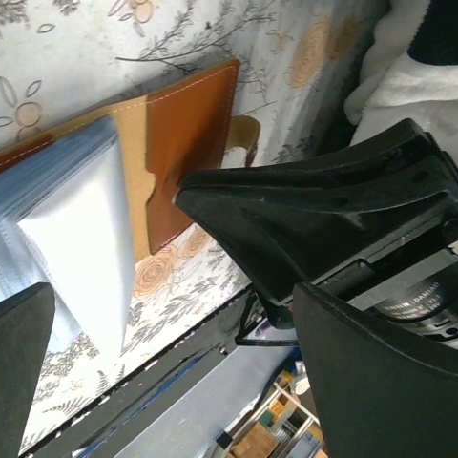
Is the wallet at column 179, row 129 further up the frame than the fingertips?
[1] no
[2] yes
[2] yes
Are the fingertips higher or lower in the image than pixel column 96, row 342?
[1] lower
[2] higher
[2] higher
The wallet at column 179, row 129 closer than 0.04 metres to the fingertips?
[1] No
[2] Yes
[1] No
